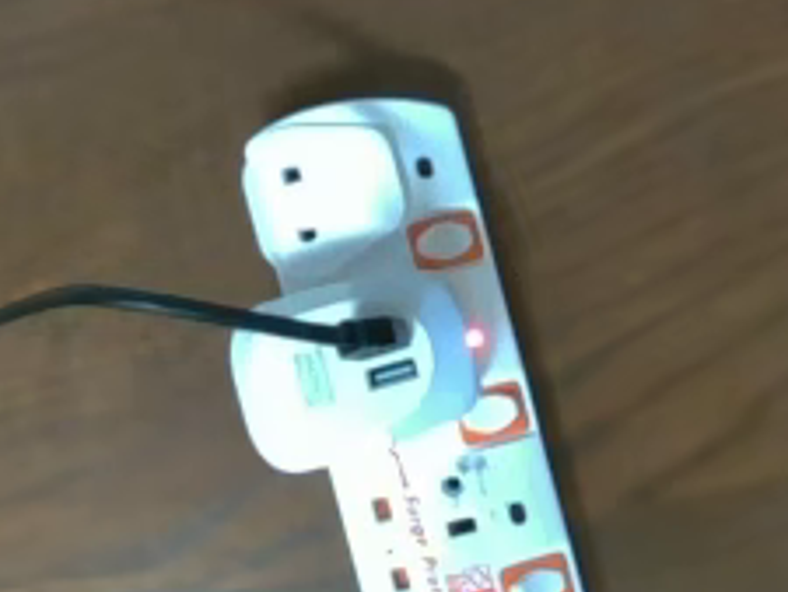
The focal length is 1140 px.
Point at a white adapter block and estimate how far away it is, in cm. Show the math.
Location: (355, 169)
Endpoints: (281, 467), (531, 398)
Apparent span = √((531 − 281)² + (467 − 398)²) = 259 px
Actual span ≈ 8.1 cm
Distance = focal length × actual span ÷ apparent span = 1140 × 8.1 ÷ 259 = 35.7 cm
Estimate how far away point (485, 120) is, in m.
0.368
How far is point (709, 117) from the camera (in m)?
0.355
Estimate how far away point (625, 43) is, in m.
0.358
